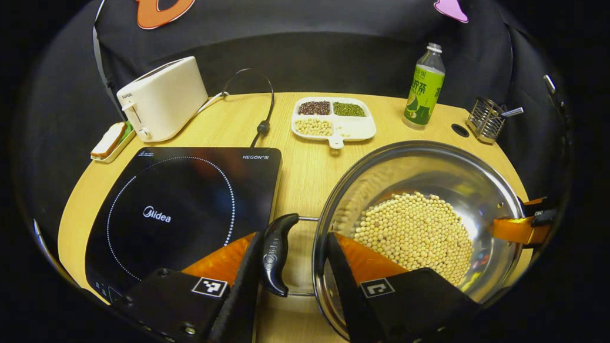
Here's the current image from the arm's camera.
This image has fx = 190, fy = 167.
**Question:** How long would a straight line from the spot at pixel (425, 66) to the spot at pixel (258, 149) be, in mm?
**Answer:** 340

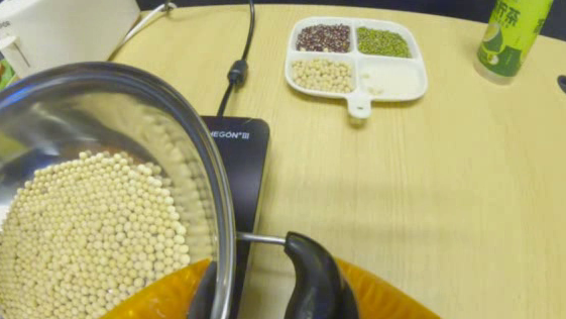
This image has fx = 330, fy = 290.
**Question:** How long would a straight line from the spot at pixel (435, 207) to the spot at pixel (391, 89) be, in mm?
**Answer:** 148

